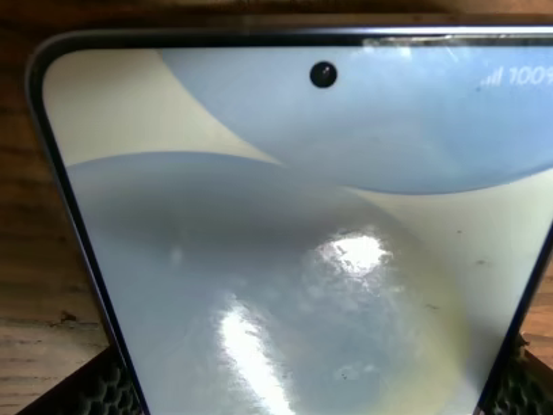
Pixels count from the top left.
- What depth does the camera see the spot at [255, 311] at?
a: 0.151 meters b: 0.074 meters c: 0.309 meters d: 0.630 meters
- b
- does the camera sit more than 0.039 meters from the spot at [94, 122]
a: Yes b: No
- a
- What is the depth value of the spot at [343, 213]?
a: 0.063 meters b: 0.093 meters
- a
